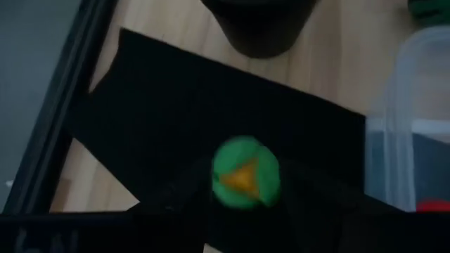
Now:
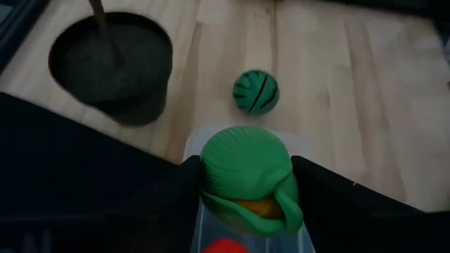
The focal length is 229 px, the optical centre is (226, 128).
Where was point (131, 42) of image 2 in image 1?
out of view
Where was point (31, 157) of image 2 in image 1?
[159, 97]
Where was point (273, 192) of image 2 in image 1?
moved
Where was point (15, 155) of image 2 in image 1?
[144, 96]
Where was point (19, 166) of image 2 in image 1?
[150, 107]
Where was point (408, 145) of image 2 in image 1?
out of view
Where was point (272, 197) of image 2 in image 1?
moved
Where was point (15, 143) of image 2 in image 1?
[142, 83]
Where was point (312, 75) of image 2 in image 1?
out of view
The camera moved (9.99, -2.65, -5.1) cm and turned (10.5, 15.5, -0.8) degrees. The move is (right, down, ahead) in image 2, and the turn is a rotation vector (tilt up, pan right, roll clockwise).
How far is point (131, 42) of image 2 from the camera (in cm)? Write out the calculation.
Same point in image 1: out of view, so can't triangulate
Depth by eye ~ 26.8 cm
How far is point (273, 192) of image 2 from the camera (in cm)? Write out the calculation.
Same point in image 1: it moved, so can't triangulate
Depth by eye ~ 8.8 cm
